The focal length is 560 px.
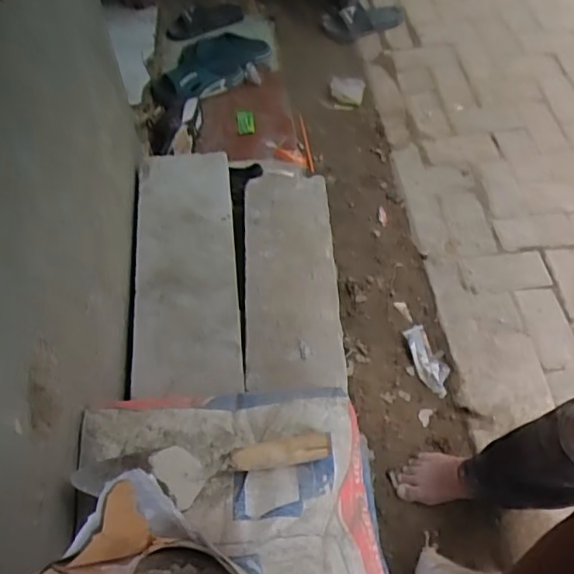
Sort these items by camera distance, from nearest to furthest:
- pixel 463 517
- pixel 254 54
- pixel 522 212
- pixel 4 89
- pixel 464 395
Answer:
1. pixel 4 89
2. pixel 463 517
3. pixel 464 395
4. pixel 522 212
5. pixel 254 54

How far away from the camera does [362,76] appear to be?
166.5 centimetres

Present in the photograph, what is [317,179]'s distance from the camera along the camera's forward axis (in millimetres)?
1312

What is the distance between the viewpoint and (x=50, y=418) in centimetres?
66.4

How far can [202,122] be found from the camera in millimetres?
1483

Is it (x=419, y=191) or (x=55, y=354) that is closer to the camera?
(x=55, y=354)

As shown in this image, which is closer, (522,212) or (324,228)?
(324,228)

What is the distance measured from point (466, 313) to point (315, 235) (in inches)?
14.86

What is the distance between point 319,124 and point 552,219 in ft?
2.194

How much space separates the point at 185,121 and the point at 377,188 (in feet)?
1.700

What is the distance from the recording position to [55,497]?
2.074ft

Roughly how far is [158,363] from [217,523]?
37.4 cm

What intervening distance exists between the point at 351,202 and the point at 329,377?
0.530 metres

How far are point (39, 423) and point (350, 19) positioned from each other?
144.3cm

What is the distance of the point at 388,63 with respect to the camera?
170.1 centimetres

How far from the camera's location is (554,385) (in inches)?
46.16

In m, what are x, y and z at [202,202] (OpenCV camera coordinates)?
(-0.176, -0.176, 1.166)

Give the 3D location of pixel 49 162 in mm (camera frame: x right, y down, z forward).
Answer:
(-306, -160, 727)

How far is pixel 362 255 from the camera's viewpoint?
1346 millimetres

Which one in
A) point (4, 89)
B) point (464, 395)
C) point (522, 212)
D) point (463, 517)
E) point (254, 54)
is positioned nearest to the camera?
point (4, 89)

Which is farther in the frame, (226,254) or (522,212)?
(522,212)

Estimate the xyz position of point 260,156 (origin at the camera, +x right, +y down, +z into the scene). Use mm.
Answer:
(-70, -341, 1474)

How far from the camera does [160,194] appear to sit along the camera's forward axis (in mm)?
1158
